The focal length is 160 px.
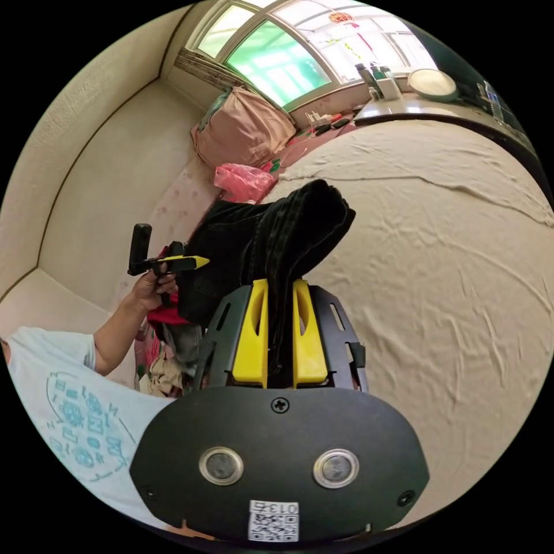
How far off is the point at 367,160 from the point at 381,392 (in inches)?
30.36

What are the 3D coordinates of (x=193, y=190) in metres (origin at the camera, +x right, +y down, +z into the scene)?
(-1.412, -1.525, 2.262)

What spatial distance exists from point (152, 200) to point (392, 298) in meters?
3.085

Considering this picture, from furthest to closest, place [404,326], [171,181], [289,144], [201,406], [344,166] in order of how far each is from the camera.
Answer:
[171,181], [289,144], [344,166], [404,326], [201,406]

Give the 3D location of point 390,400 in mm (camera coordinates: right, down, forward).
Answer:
(217, 228, 212)

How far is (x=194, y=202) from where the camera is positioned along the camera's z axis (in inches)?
92.77

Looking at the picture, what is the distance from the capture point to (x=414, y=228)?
0.310m

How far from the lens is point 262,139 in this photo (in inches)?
58.17

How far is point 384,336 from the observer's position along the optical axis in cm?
27.8

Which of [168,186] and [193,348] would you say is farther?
[168,186]

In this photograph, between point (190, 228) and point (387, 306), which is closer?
point (387, 306)

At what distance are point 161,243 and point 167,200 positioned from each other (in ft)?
2.363

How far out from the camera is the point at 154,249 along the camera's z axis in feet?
7.393

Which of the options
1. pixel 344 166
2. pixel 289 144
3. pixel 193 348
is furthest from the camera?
pixel 289 144

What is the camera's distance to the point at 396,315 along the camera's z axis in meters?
0.278

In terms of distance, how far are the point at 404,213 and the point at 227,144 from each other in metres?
2.314

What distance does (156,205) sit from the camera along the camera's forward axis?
2.017 m

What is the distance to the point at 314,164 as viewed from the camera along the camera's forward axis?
0.717 m

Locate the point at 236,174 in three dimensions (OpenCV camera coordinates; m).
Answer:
(-0.294, -0.758, 0.990)

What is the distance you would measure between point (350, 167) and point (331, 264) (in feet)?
1.544

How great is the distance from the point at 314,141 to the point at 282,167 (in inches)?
14.94

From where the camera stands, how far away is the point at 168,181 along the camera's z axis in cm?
196.1
